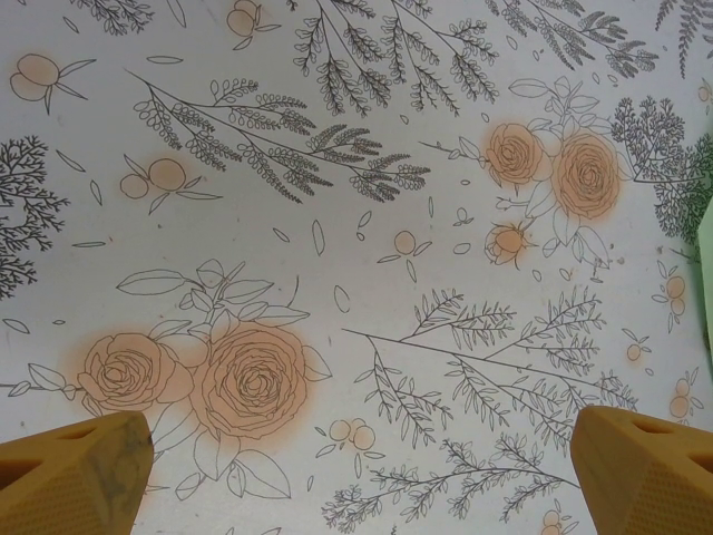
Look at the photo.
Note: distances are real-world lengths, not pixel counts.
1. For the log: distance between point (526,216) and point (185,204)? A rough figure will do. Say it as you would aloud.
fourteen centimetres
2. Checking: how far is point (526,216) from my camera right now? A rough figure will do. Say it as you would aloud.
nineteen centimetres
3. How far into the scene is point (207,438), counting from the camera? A rough figure will do. Say it as you would aloud.
fifteen centimetres
4. From point (448,254), how far is point (460,213)? A rough figure will do. Say it as you would aloud.
two centimetres
5. Could you figure out which of point (185,204) and point (448,254) is farther away?
point (448,254)
6. Point (303,40) is how far from the camera? A rough figure will do. Say it as you would aloud.
sixteen centimetres
7. Tell me if point (305,134) is nearer to the camera than 32 centimetres.
yep
8. Measure the straight-line distance from point (305,134) to point (207,438). A rough figure will do. Say it as you would aloud.
eleven centimetres
